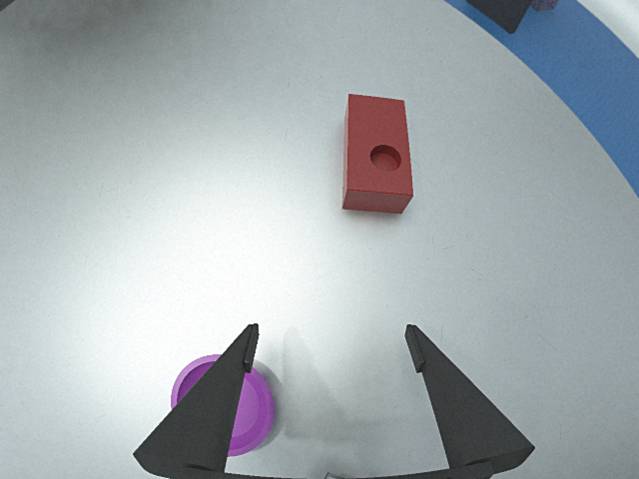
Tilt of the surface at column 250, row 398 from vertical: 90 degrees
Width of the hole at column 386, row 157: 2.1 centimetres
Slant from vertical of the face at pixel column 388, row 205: 0 degrees
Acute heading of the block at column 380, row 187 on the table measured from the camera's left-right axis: 87 degrees
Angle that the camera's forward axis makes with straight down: 20 degrees
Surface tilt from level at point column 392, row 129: 0 degrees
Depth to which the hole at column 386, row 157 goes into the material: 1.0 centimetres
